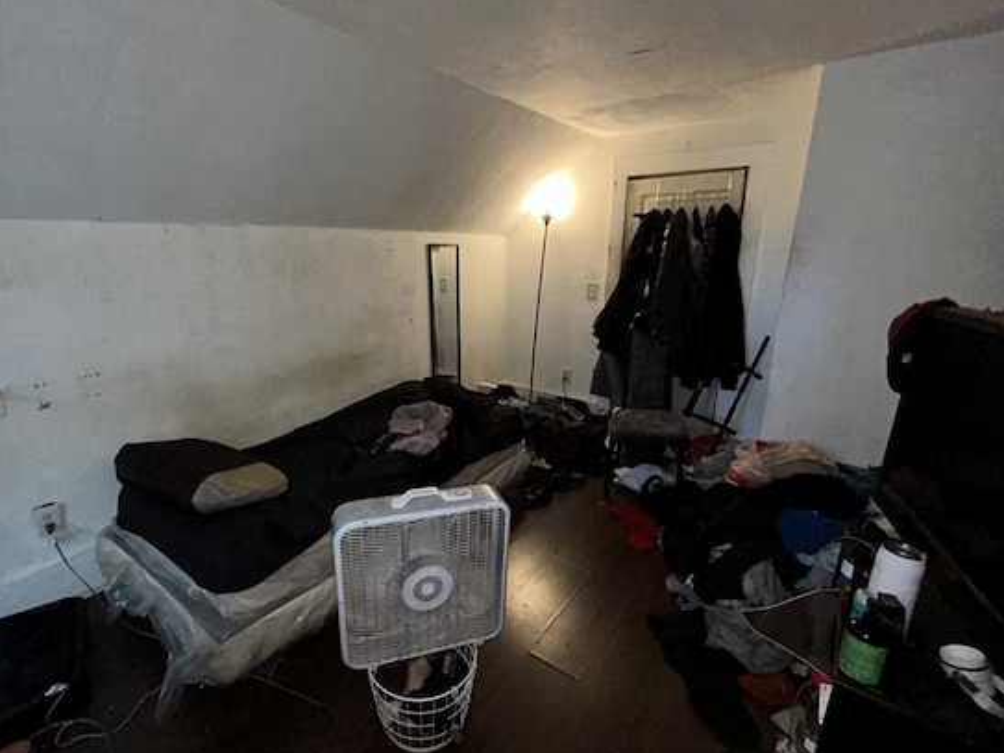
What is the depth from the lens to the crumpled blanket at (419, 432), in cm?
228.7
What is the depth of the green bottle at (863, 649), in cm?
84.2
